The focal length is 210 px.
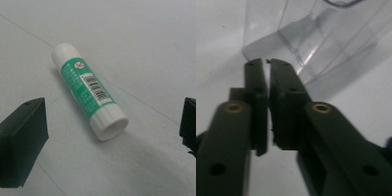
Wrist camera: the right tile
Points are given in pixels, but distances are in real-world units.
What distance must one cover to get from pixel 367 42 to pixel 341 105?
0.193 feet

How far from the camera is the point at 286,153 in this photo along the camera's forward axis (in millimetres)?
158

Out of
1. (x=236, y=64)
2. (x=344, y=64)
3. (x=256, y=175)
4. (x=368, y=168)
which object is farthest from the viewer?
(x=344, y=64)

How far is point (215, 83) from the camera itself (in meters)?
0.161

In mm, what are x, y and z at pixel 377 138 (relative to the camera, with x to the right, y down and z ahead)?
(65, 32, 185)

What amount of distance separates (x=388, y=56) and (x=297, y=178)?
0.479ft

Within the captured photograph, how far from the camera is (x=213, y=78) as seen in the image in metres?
0.162

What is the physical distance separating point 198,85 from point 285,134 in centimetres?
10.1

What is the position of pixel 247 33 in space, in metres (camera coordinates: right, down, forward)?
(-0.042, -0.059, 0.187)

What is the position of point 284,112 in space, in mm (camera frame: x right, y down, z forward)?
(-4, 6, 86)

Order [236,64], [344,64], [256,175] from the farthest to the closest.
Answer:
[344,64] > [236,64] > [256,175]

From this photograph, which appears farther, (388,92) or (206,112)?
(388,92)

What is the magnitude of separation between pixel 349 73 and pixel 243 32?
0.103 meters

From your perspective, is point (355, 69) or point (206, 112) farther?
point (355, 69)

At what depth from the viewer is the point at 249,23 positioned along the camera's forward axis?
0.188 meters

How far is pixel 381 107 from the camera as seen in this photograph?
0.648 ft

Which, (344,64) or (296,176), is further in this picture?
(344,64)

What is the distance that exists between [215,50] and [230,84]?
0.036 metres

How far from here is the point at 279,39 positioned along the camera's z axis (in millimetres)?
194

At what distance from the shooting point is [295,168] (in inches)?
6.13

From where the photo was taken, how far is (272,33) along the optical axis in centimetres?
19.4

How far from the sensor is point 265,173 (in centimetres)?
14.8

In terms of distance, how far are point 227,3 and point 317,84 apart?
11.5 centimetres
